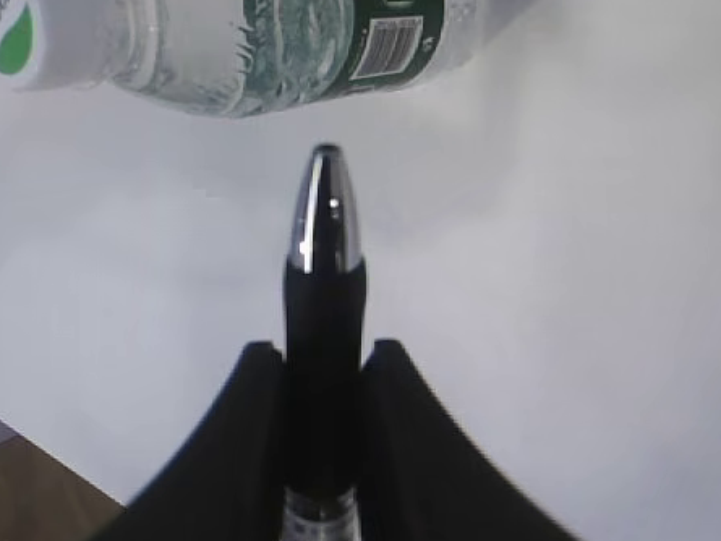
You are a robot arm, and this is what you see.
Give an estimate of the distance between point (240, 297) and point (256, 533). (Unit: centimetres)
roughly 35.3 centimetres

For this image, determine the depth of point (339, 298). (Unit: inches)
roughly 4.1 inches

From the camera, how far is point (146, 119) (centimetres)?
roughly 43.1 centimetres

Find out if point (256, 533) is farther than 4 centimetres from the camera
yes

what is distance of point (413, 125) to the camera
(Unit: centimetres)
roughly 32.6 centimetres

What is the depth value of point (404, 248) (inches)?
roughly 13.7 inches

